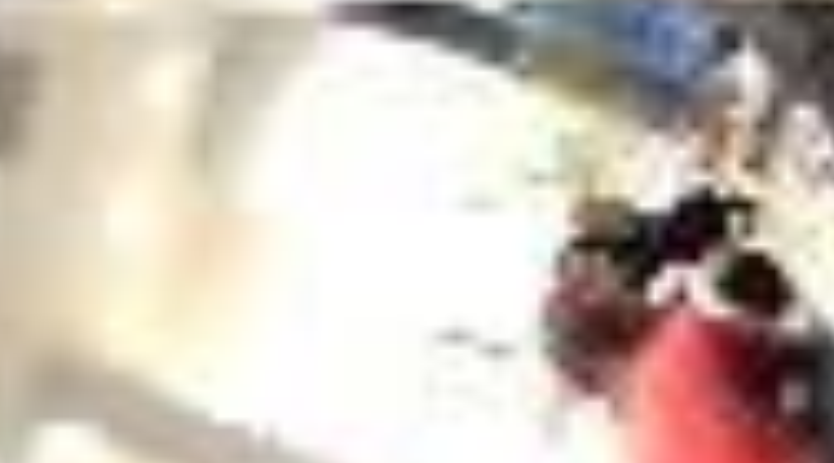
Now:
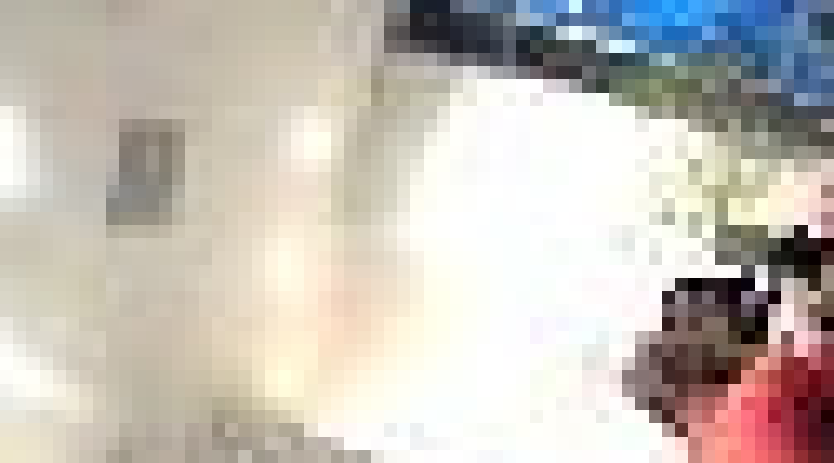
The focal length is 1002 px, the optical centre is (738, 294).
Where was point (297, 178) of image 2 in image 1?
[150, 120]
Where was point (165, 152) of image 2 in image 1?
[17, 84]
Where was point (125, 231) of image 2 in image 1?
out of view
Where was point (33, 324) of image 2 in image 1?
out of view
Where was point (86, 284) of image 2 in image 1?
out of view
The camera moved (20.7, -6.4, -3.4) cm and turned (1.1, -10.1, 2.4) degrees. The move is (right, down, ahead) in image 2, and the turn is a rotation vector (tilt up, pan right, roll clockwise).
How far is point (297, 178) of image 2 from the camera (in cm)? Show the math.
Same point in image 1: (150, 120)
Lens distortion: too large to triangulate
Depth by eye ≈ 559.9 cm
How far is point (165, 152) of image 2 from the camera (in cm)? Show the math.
Same point in image 1: (17, 84)
Lens distortion: too large to triangulate
Depth by eye ≈ 444.8 cm
